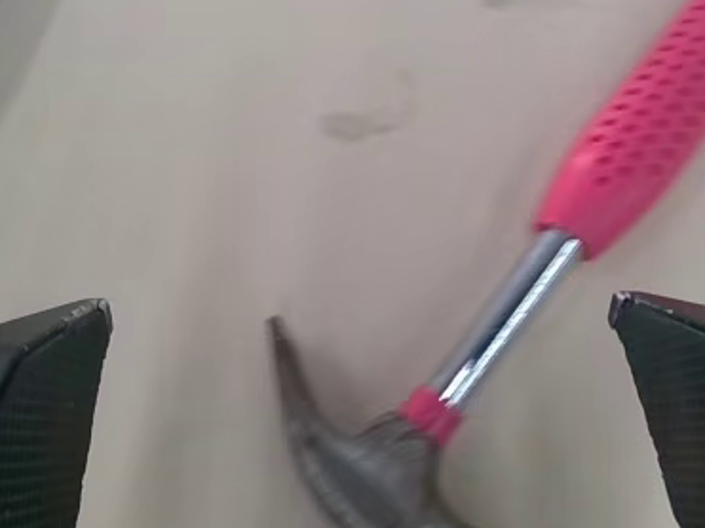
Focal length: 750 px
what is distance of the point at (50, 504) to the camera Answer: 0.075 meters
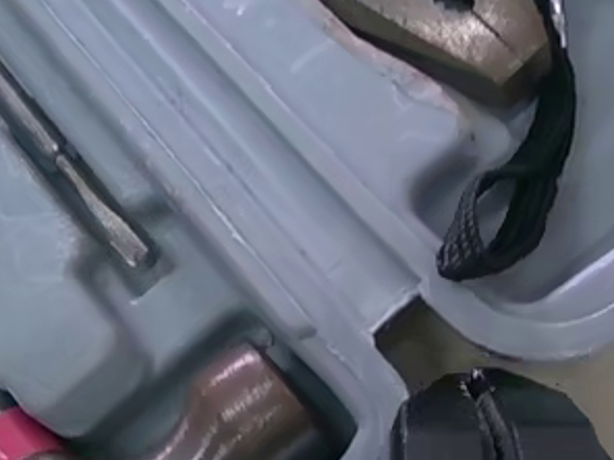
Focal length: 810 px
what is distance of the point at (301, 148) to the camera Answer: 0.107 meters
